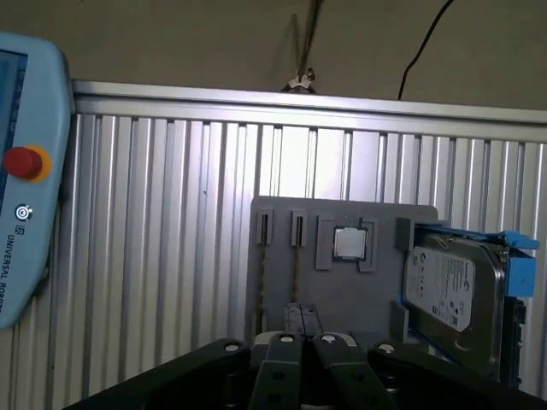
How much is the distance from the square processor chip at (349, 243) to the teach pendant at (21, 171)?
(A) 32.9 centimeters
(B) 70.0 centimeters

A

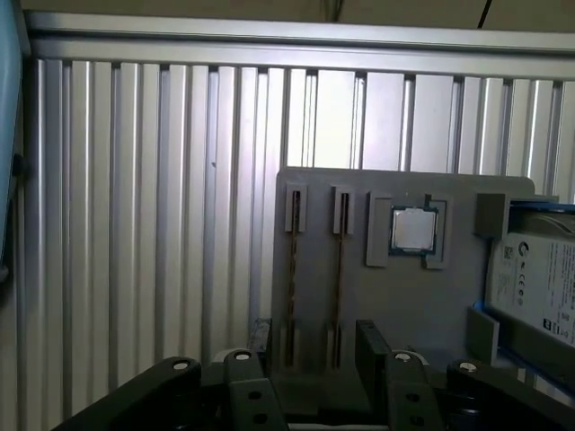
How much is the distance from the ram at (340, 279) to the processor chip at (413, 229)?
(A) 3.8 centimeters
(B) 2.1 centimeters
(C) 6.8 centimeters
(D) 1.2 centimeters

C

